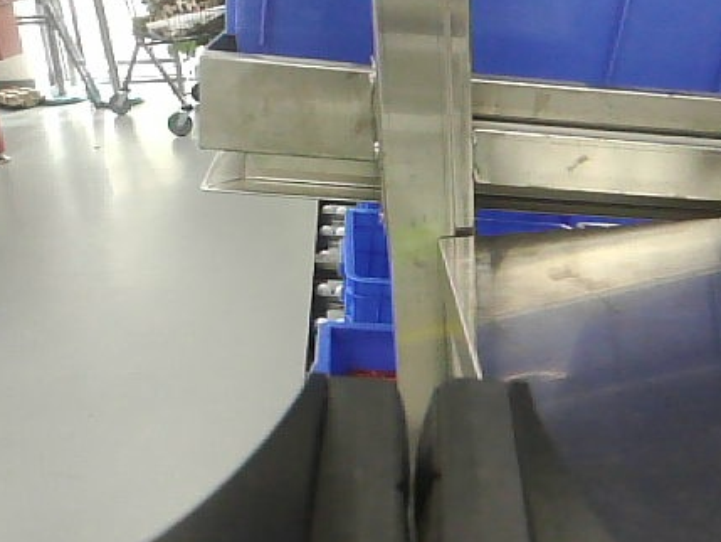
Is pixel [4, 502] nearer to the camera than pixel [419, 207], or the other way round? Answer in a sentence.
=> It's pixel [419, 207].
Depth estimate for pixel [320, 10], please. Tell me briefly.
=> Depth: 0.625m.
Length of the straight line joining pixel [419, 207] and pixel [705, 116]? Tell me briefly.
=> About 0.219m, straight-line.
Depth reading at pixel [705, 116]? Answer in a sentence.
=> It's 0.587m away.
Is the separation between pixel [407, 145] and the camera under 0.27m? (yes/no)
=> no
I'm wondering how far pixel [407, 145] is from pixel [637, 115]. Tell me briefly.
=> Somewhere around 0.174m.
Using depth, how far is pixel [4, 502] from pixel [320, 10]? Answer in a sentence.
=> They're about 1.225m apart.
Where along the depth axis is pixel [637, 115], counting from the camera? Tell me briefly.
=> 0.584m, roughly.
